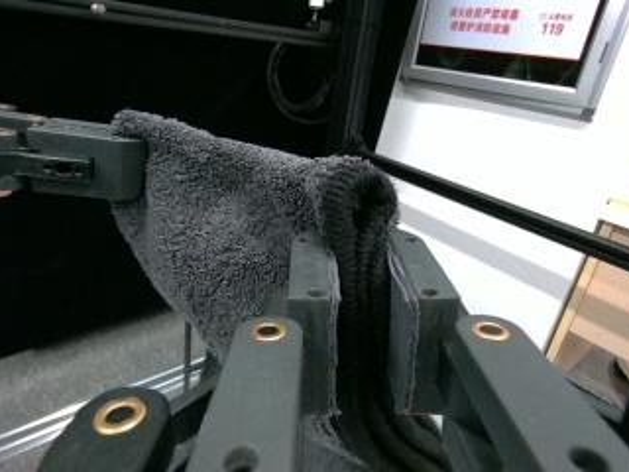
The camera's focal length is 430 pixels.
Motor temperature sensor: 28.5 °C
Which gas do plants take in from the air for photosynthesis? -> Carbon dioxide.
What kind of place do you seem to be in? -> I seem to be indoors, with a grey floor, black backing and a white wall.
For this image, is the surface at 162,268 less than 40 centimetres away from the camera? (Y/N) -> Y.
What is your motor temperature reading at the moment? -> My motor temperature reads 28.5 °C.
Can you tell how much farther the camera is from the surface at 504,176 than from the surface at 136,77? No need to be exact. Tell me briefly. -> 22 centimetres, approximately.
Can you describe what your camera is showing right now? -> A dark grey gripper is holding a fuzzy grey towel, with another gripper holding the towel at the left, and a white wall with a red-lettered sign in the background.
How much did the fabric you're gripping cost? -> I can't tell from a photo.
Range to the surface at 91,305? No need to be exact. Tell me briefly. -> It's about 129 centimetres away.
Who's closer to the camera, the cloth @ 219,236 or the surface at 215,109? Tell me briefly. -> The cloth @ 219,236 is the nearer one.
